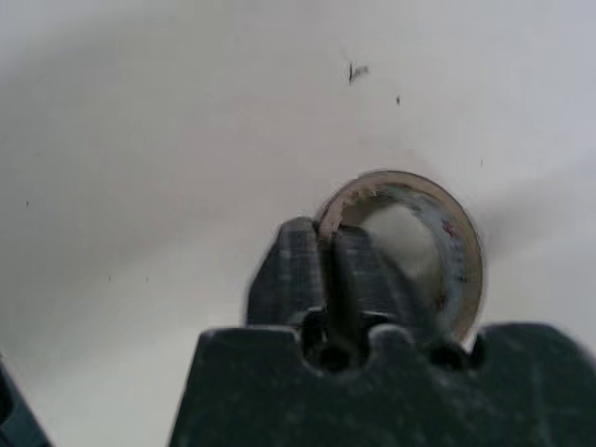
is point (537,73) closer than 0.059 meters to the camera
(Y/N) N
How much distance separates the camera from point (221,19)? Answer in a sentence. From the viewpoint of this photo, point (221,19) is 11.0 centimeters away.
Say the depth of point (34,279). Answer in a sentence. The camera sees point (34,279) at a depth of 10.7 centimeters.
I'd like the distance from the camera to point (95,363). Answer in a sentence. The camera is separated from point (95,363) by 10.6 centimeters.
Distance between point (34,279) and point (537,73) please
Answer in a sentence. A string stretched from point (34,279) to point (537,73) would measure 16.3 centimeters.
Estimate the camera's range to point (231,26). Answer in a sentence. The camera sees point (231,26) at a depth of 11.0 centimeters.
